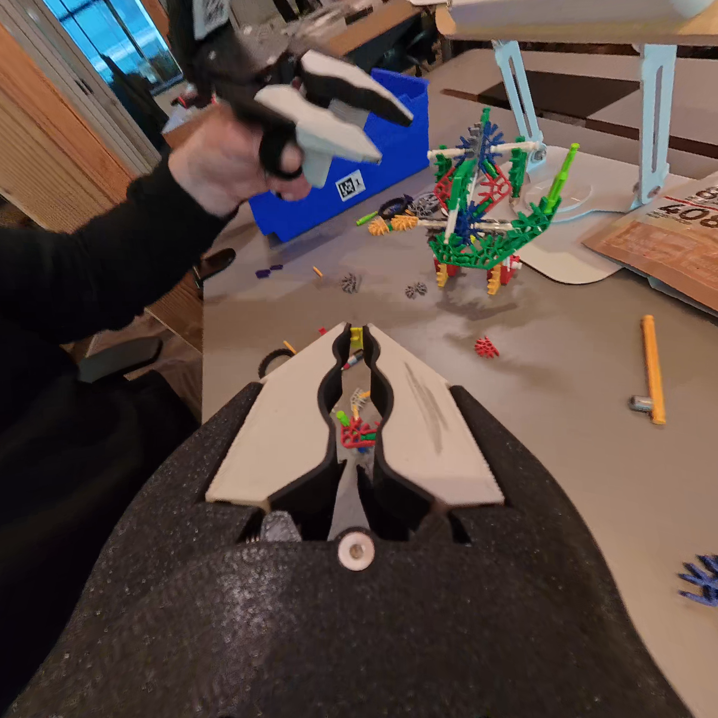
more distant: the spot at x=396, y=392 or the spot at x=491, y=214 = the spot at x=491, y=214
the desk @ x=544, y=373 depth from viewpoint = 231 millimetres
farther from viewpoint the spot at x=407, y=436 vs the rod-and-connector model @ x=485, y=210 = the rod-and-connector model @ x=485, y=210
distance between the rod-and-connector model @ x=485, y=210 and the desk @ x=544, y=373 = 138 millimetres
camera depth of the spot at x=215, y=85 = 223 millimetres
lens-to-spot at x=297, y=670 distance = 39 millimetres
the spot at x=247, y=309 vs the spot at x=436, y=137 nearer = the spot at x=247, y=309
